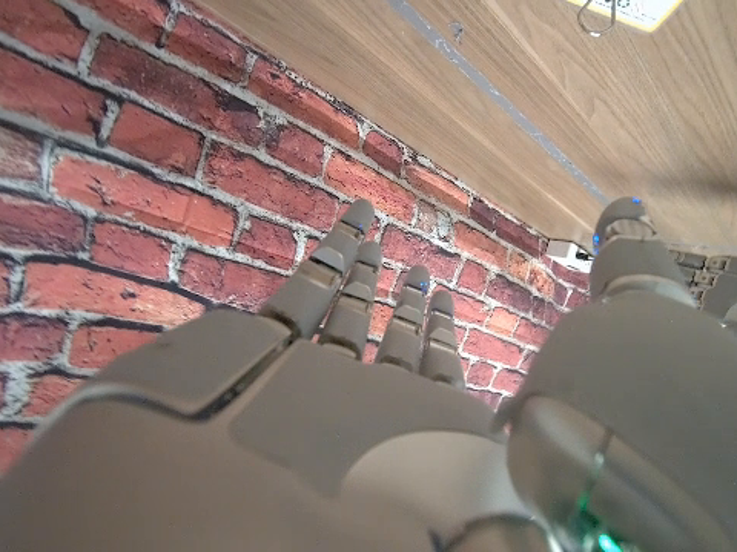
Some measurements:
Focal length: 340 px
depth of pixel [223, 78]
The depth is 51.3 cm.

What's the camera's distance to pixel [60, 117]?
Pixel [60, 117] sits about 43.9 cm away.

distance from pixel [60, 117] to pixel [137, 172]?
Roughly 8.0 cm in a straight line.

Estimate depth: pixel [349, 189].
59.6 cm from the camera.

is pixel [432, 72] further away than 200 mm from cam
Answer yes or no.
yes

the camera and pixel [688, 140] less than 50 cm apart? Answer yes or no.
yes

